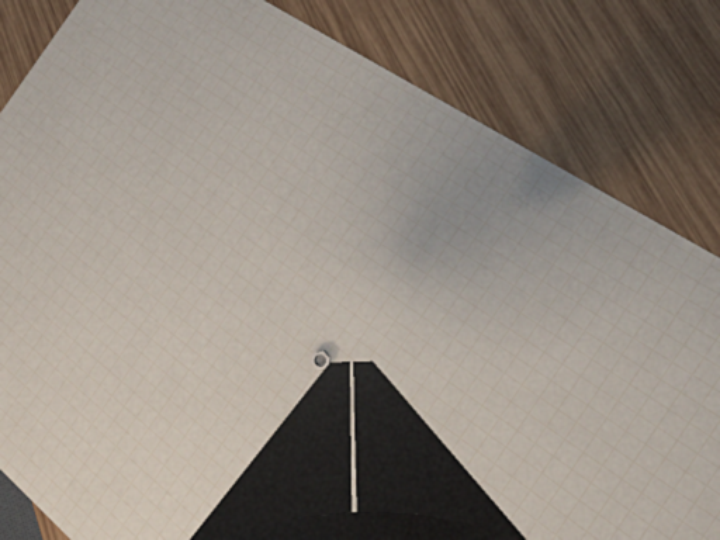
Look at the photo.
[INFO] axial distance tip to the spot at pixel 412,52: 0.126 m
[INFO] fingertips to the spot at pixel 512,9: 0.097 m to the right; 0.170 m up; 0.124 m forward
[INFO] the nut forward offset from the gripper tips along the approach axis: 0.071 m
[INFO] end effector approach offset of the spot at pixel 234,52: 0.147 m
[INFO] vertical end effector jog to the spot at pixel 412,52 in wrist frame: 0.147 m up
